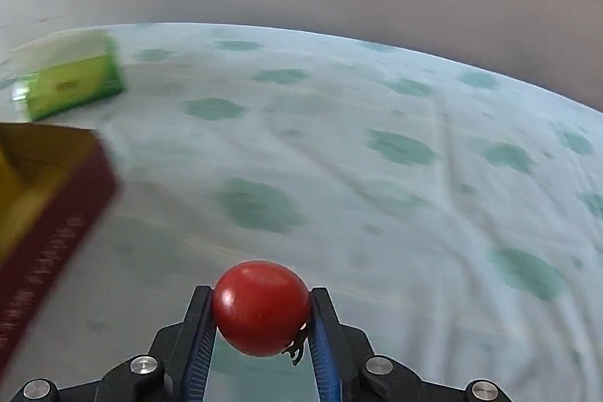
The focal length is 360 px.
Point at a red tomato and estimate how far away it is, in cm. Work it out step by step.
Pixel: (259, 299)
Edges: (219, 280), (298, 332)
Apparent size = √((298 - 219)² + (332 - 280)²) = 95 px
Real size ≈ 2.9 cm
Depth = focal length · real size / apparent size = 360 · 2.9 / 95 = 11.0 cm
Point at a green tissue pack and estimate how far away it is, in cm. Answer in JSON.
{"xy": [58, 88], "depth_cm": 35.7}
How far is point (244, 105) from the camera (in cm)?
35.9
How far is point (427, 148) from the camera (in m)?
0.301
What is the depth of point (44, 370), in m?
0.169
